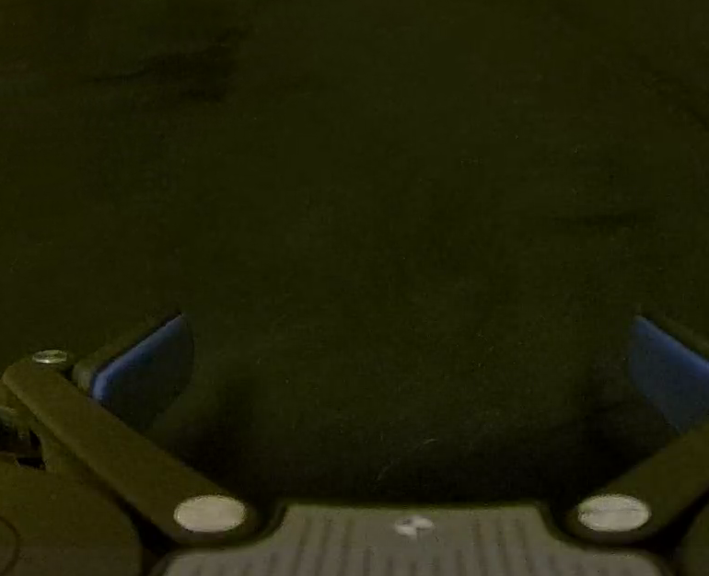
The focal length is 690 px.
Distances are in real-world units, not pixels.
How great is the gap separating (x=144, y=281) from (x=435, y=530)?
183mm

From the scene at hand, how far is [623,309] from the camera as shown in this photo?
0.706ft

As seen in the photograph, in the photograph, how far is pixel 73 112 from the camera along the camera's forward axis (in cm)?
25.1

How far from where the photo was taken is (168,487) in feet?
0.250

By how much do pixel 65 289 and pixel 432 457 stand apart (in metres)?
0.136

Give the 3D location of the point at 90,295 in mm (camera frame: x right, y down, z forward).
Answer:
(-92, 5, 228)

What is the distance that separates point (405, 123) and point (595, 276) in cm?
8.5

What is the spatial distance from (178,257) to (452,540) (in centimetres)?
18.3

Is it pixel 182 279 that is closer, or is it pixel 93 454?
pixel 93 454

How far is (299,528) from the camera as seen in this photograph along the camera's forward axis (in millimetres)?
68

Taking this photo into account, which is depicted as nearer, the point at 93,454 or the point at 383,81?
the point at 93,454

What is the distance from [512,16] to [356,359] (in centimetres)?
14.8

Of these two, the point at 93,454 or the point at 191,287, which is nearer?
the point at 93,454

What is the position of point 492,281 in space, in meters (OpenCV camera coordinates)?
(0.044, -0.002, 0.220)

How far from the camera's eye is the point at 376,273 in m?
0.224

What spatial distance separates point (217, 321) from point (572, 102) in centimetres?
14.9

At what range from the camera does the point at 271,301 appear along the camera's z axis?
8.79 inches

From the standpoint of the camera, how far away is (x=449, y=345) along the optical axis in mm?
216

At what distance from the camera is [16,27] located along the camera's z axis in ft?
0.878

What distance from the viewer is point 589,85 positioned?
24.1cm

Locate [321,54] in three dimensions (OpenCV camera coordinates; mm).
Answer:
(-14, -88, 252)
